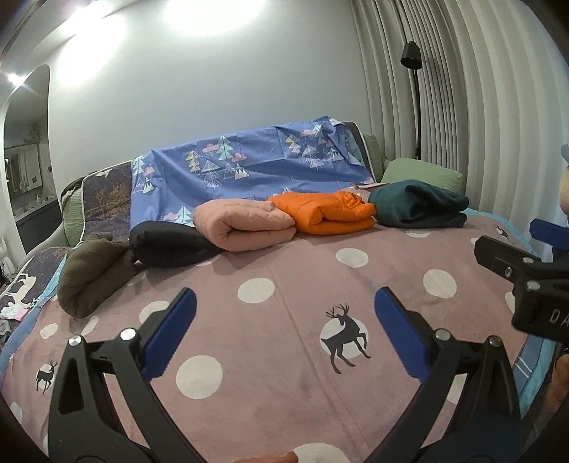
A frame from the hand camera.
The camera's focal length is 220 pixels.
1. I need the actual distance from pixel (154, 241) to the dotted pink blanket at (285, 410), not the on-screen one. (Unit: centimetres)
42.8
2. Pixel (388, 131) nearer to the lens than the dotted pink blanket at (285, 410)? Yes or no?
no
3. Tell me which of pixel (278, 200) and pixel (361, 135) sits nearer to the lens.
pixel (278, 200)
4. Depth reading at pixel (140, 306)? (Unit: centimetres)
35.9
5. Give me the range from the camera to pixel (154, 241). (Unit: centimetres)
43.6
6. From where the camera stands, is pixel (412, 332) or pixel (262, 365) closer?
pixel (412, 332)
